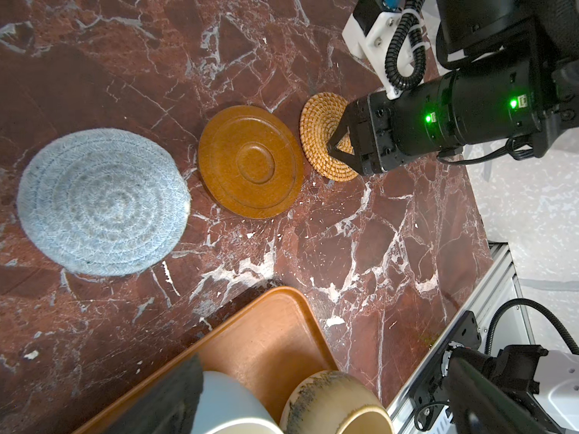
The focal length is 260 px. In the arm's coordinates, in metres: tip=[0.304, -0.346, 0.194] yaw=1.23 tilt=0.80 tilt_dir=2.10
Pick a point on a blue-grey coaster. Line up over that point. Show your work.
Blue-grey coaster: pixel (103, 201)
Going straight down, the gripper lands at: (214, 306)
Error right in the image ≈ -0.087 m
Error up in the image ≈ 0.083 m
Image right, in the arm's axes = (cos(yaw), sin(yaw)) = (cos(1.23), sin(1.23)) = (0.334, 0.942)
Image up, in the arm's axes = (-sin(yaw), cos(yaw)) = (-0.942, 0.334)
Move = error right * image right + error up * image up = -0.087 * (0.334, 0.942) + 0.083 * (-0.942, 0.334) = (-0.107, -0.054) m
New position = tip + move = (0.304, -0.346) + (-0.107, -0.054) = (0.197, -0.400) m
Length of the move = sqrt((-0.107)^2 + (-0.054)^2) = 0.120 m
Lined up already (within 0.02 m)? 0.120 >= 0.02, so no
